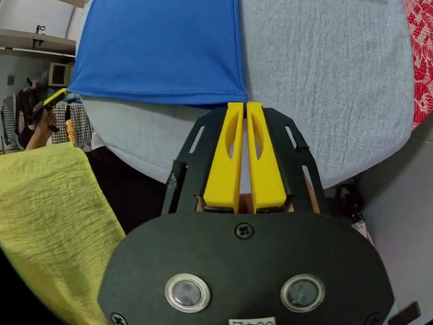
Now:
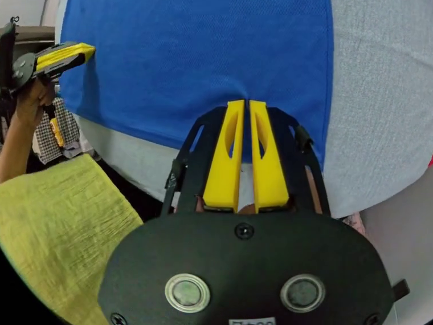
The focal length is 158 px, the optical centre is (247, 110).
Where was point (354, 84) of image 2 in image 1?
[260, 24]
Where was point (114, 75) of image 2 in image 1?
[109, 58]
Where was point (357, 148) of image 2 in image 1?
[278, 86]
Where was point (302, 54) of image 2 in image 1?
[213, 13]
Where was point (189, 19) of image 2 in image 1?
[153, 11]
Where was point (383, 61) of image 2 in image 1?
[291, 1]
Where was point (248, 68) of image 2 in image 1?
[179, 32]
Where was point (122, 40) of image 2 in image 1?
[117, 33]
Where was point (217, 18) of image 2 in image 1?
[167, 7]
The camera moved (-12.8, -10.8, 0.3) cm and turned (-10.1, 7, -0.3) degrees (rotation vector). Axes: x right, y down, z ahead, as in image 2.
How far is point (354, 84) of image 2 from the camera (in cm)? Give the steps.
Same point in image 1: (260, 24)
Lens distortion: too large to triangulate
Depth ≈ 15.7 cm
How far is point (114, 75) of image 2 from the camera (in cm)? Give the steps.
Same point in image 1: (109, 58)
Lens distortion: too large to triangulate
Depth ≈ 20.3 cm
